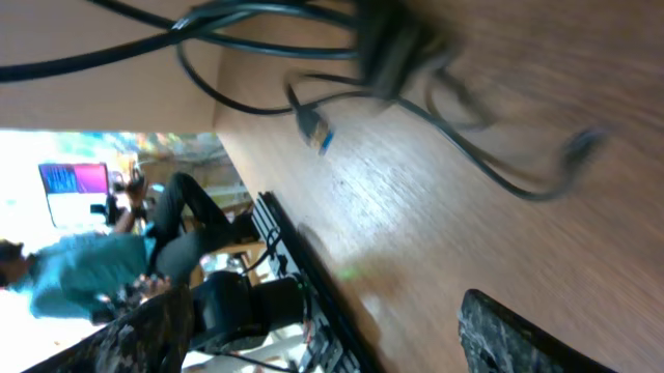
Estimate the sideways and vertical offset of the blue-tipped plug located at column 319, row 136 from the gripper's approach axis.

left: 0.6 in, then down: 2.2 in

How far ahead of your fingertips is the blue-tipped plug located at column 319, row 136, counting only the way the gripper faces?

14.5 in

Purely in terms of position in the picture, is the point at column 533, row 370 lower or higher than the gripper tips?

lower

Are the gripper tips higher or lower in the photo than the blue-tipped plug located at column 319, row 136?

lower

